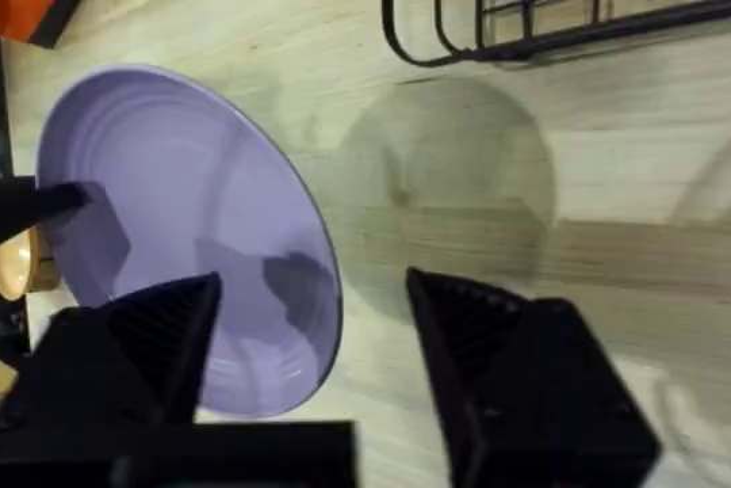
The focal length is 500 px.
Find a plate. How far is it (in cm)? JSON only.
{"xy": [180, 231], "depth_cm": 25.1}
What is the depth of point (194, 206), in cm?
23.9
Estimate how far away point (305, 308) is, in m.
0.214
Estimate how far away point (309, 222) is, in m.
0.195
